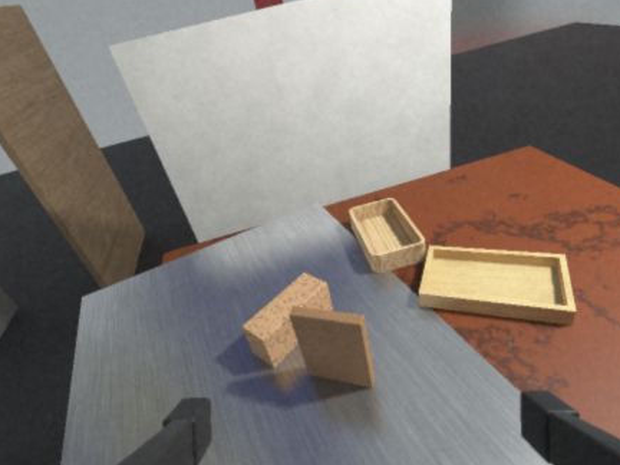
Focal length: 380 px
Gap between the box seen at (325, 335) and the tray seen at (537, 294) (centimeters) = 9.7
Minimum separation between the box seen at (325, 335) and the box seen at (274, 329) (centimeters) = 3.0
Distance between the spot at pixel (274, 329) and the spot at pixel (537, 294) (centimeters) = 25.9
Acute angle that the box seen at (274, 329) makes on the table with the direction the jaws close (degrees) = 48
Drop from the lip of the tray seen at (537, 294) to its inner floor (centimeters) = 1.3
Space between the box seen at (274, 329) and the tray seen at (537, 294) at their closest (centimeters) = 9.2
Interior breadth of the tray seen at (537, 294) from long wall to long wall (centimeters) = 6.9
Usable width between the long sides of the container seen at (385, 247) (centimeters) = 5.9
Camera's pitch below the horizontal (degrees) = 33
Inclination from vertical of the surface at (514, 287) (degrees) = 90
